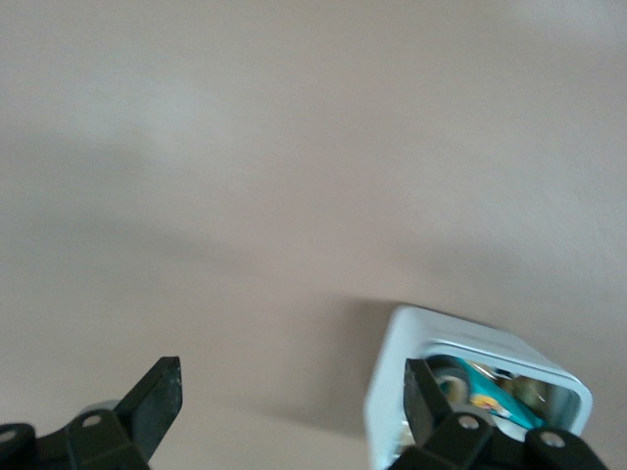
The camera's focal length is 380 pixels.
the spot at pixel x=532, y=434 vs the bin located at x=470, y=392 nearer:
The spot at pixel x=532, y=434.
depth at the spot at pixel x=324, y=184:
16.0 in.
the spot at pixel x=203, y=271 to the bin located at x=470, y=392 straight line:
11.5 in.
the spot at pixel x=358, y=246 camera range:
16.3 in.
real distance the spot at pixel x=532, y=434 to the spot at pixel x=112, y=384:
18.8 in.
the spot at pixel x=112, y=384 range from camera:
17.6 in.
camera depth of the spot at pixel x=58, y=341:
17.5 in.
measured depth of the spot at pixel x=93, y=33:
15.5 in.
